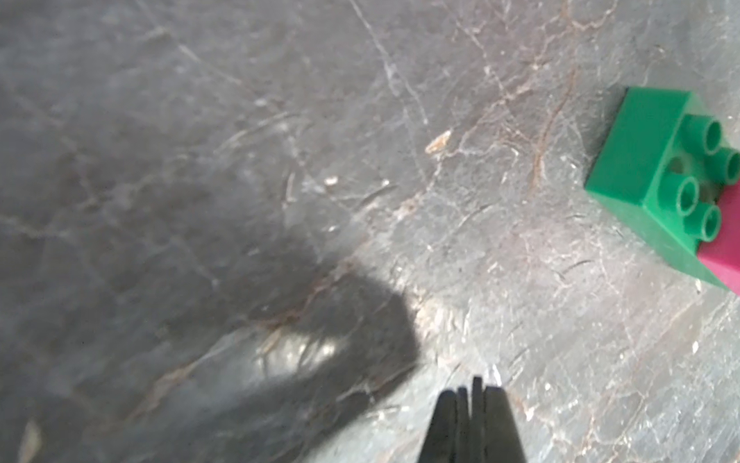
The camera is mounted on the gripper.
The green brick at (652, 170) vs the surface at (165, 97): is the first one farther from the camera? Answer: yes
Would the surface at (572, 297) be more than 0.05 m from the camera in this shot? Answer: yes
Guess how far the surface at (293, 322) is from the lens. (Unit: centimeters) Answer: 9.4 cm
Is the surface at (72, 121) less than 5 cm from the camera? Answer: no
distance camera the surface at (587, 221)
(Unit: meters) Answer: 0.122 m
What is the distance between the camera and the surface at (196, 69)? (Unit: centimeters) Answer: 7.5 cm
